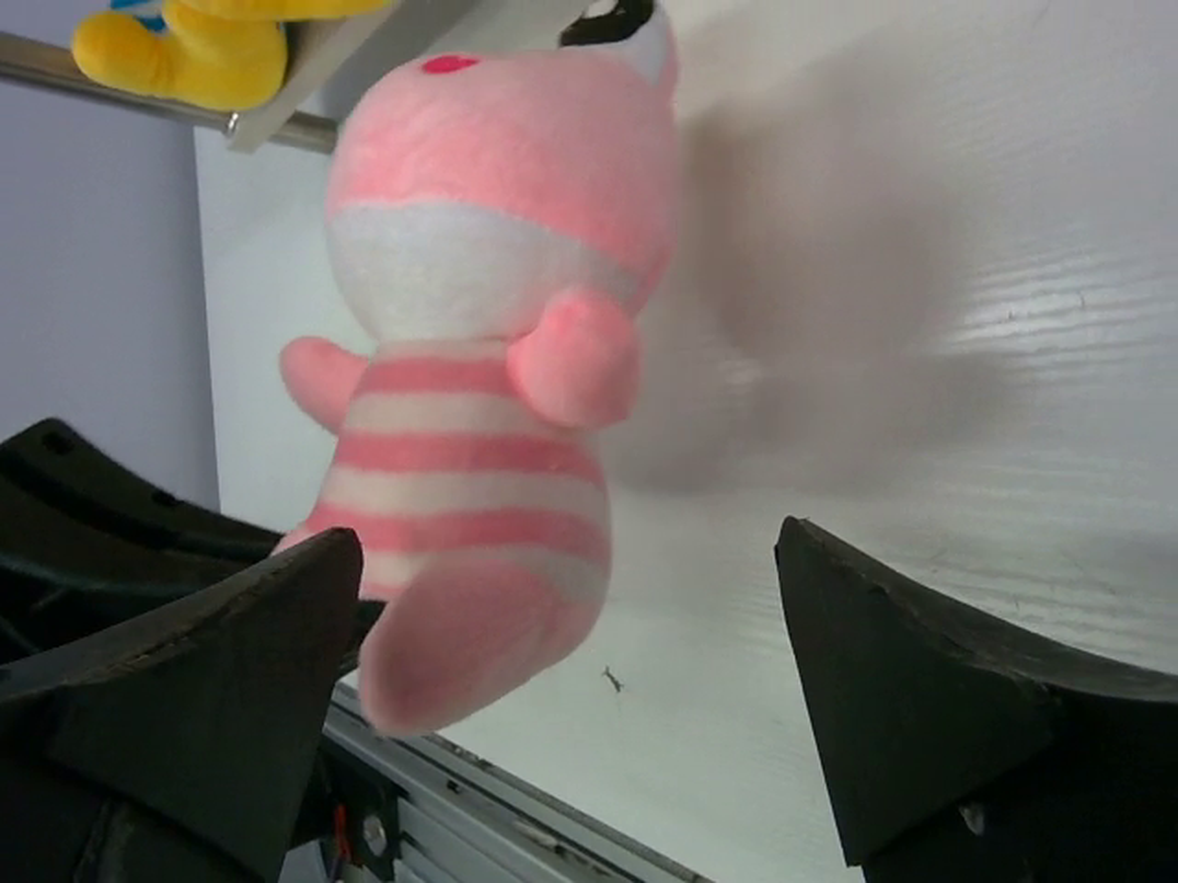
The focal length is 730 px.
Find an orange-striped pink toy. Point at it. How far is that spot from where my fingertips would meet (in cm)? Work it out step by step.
Where the fingertips would meet: at (566, 540), depth ≈ 14.9 cm
Orange-striped pink toy: at (501, 188), depth ≈ 15.5 cm
Ahead = object depth - fingertip depth = 15.5 - 14.9 = 0.6 cm
Right of the fingertips ≈ -1.4 cm
Down from the fingertips ≈ -7.4 cm
Distance = sqrt(ahead^2 + right^2 + down^2) = sqrt(0.6^2 + (-1.4)^2 + (-7.4)^2) = 7.6 cm
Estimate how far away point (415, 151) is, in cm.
16.0
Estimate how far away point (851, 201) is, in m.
0.230
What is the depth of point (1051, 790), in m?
0.062
